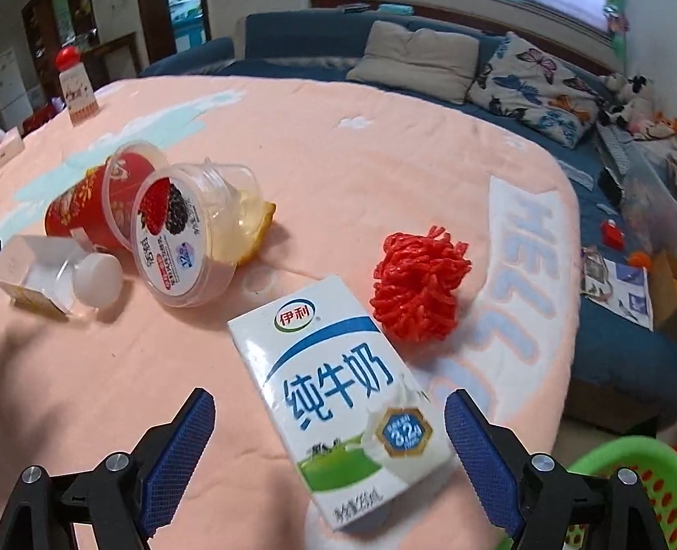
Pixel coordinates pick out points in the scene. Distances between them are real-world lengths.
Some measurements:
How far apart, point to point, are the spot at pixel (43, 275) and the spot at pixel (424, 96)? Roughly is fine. Around 158 cm
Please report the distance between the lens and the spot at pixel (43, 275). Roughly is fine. Around 23 cm
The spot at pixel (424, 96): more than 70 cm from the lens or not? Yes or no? Yes
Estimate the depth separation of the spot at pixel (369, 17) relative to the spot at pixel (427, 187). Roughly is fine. Around 115 cm
